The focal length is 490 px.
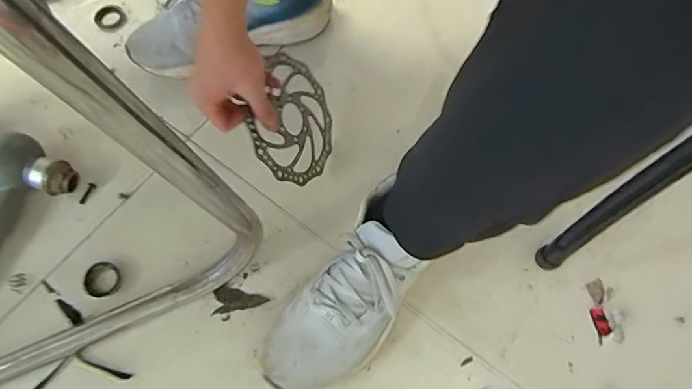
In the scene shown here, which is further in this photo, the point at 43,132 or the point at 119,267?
the point at 43,132

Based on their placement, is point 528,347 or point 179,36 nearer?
point 528,347

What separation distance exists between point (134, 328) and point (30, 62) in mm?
398

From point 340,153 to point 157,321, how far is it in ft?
0.98

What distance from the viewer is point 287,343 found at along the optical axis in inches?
19.05

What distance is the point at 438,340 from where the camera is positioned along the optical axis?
0.54 metres

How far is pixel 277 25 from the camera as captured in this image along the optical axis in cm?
66.9

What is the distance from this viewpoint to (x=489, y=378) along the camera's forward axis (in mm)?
525

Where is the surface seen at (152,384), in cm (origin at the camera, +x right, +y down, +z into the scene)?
(-20.7, 20.3, 52.8)

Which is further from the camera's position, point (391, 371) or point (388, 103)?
point (388, 103)

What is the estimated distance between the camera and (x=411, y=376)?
1.732 feet

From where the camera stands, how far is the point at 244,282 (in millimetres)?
572

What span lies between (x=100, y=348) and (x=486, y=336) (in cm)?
42.2

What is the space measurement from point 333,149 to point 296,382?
0.30m

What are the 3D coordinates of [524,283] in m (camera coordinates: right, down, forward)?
(0.204, 0.102, 0.566)

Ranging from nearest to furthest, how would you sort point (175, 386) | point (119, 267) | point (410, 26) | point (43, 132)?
point (175, 386) < point (119, 267) < point (43, 132) < point (410, 26)

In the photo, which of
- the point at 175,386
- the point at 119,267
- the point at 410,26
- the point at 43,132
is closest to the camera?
the point at 175,386

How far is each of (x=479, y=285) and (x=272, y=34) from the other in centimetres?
42.8

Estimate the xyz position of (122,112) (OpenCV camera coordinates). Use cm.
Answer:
(-12.2, -4.5, 27.1)

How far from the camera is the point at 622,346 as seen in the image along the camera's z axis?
533mm

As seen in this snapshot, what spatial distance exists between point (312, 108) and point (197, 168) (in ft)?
0.95

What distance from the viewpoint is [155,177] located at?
62.6 cm

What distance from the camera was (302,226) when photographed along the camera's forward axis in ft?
1.96
